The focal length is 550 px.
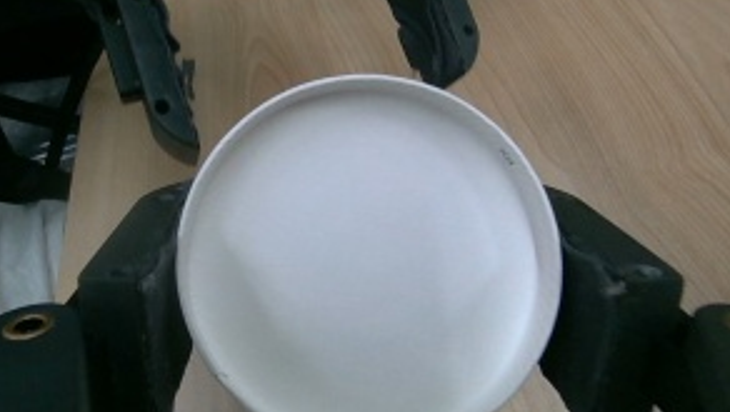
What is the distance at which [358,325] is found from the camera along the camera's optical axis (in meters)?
0.08

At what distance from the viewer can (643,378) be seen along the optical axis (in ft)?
0.25

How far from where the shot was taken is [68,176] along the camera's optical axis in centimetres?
38.8

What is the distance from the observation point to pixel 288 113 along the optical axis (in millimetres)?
80

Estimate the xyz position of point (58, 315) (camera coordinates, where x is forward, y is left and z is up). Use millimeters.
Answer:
(65, 38, -14)

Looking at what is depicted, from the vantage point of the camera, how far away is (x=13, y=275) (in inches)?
11.58

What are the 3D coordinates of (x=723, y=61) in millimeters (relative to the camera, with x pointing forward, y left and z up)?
(279, -173, 71)

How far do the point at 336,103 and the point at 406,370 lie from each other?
40 mm

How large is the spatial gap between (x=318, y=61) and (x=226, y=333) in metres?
0.28

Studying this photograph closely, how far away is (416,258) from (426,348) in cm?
1.3

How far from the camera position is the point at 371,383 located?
7.7 centimetres

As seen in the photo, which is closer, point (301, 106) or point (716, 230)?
point (301, 106)

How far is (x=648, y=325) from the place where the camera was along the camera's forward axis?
7.4 centimetres

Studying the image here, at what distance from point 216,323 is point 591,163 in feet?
0.73

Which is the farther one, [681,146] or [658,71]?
[658,71]

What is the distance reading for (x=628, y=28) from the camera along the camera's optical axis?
0.992 ft

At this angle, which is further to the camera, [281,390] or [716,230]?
[716,230]

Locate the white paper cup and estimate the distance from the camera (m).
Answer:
[368, 268], 0.079 m
